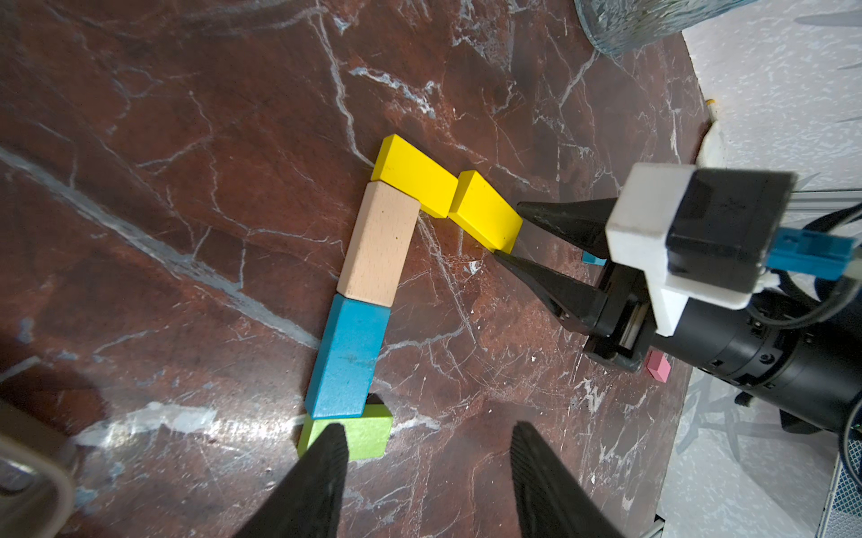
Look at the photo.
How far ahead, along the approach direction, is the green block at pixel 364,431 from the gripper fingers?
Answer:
Close to 0.053 m.
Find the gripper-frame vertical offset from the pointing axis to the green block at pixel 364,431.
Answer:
Move the gripper 0.070 m down.
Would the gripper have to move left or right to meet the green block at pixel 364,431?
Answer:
Left, as far as I can tell.
